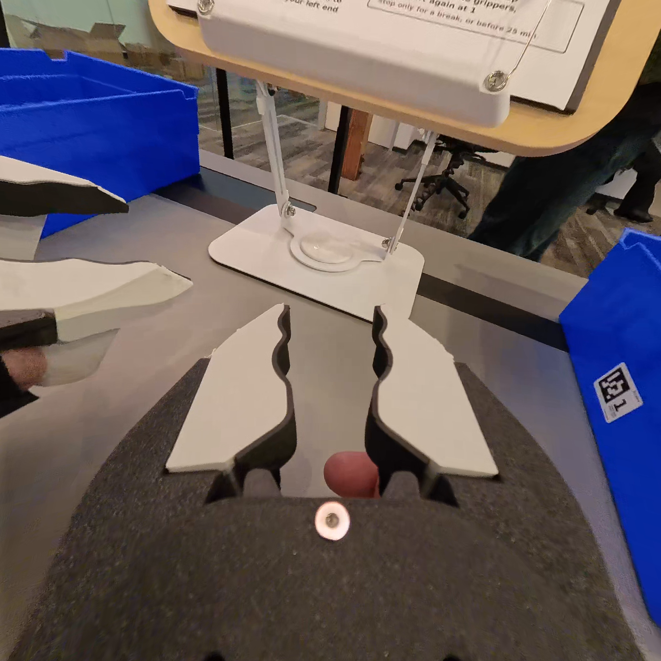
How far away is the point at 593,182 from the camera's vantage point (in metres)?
0.75

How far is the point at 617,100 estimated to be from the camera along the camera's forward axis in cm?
16.3

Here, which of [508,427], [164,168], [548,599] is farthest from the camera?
[164,168]

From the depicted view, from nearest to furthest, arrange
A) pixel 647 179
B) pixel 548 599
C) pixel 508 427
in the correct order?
pixel 548 599
pixel 508 427
pixel 647 179

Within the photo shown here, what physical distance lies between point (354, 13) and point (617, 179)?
4.62m

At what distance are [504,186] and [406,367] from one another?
1058 millimetres

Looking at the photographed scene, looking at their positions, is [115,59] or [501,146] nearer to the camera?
[501,146]

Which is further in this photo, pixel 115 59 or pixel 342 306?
pixel 115 59

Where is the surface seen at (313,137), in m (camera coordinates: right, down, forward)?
(-0.194, -2.239, 3.223)

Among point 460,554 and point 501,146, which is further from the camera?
point 501,146

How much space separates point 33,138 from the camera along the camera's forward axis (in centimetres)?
23.1

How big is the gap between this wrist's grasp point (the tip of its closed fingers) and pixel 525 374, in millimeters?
215

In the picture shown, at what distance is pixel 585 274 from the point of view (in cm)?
202.4

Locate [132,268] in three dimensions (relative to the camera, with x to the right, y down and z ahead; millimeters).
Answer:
(-79, -25, 110)

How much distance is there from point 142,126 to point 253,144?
2.93 meters

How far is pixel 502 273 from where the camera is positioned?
1.212ft

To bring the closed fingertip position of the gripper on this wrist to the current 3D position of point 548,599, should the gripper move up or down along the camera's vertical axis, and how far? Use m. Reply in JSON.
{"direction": "down", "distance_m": 0.050}

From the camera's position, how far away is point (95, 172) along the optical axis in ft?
0.95

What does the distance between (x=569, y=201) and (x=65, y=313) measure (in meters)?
1.11

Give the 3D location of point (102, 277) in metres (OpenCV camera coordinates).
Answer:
(-0.083, -0.019, 0.101)

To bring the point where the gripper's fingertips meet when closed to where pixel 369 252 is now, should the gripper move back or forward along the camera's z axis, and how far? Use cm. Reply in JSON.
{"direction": "forward", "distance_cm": 19.4}

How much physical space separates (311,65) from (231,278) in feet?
0.58

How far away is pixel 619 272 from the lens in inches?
9.67

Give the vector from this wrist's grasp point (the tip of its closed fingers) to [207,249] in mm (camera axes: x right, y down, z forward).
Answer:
(-135, -78, 159)

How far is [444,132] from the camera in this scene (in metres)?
0.18

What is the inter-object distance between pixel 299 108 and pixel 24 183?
16.727 feet

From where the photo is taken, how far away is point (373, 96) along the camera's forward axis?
0.606ft
